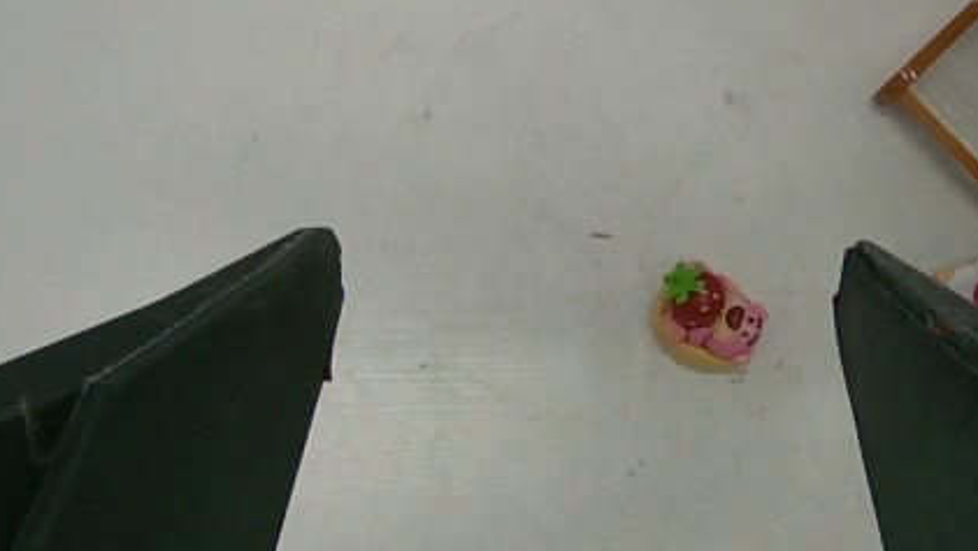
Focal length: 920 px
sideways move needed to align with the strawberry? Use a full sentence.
The lateral move that lines the hand up with the strawberry is 4 centimeters right.
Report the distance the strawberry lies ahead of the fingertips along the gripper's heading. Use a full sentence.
The fingertips would draw level with the strawberry after a forward move of 17 centimeters.
